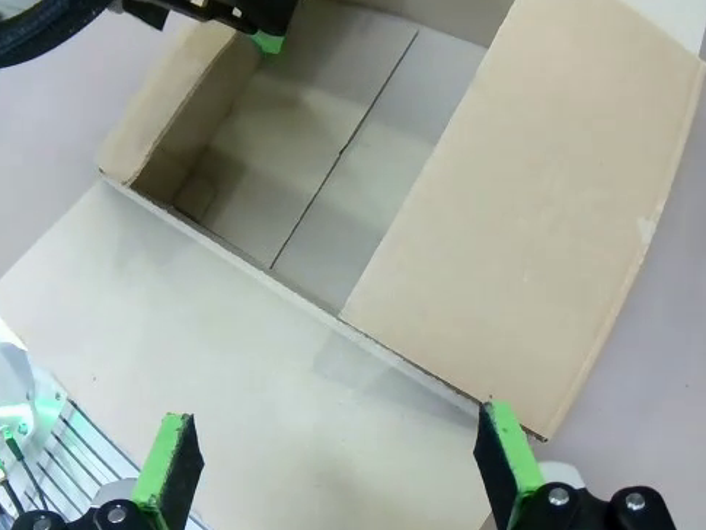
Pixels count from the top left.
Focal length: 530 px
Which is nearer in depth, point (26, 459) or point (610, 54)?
point (610, 54)
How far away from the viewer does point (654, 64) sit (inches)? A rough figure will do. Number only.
10
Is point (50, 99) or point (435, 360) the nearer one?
point (435, 360)
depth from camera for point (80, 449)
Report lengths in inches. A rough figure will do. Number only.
23
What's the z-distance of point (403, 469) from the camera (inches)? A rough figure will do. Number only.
10
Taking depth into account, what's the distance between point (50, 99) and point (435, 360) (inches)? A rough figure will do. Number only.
22
